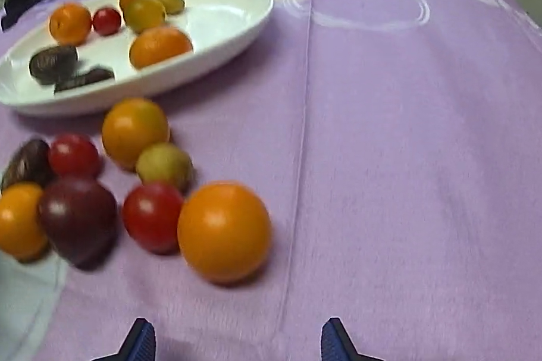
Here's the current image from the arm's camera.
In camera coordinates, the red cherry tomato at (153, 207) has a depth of 14.8 centimetres.
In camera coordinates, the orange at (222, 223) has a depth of 13.0 centimetres.
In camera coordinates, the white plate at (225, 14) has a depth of 29.5 centimetres.
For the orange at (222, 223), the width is 3.5 centimetres.
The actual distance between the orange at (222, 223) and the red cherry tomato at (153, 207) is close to 3.6 centimetres.
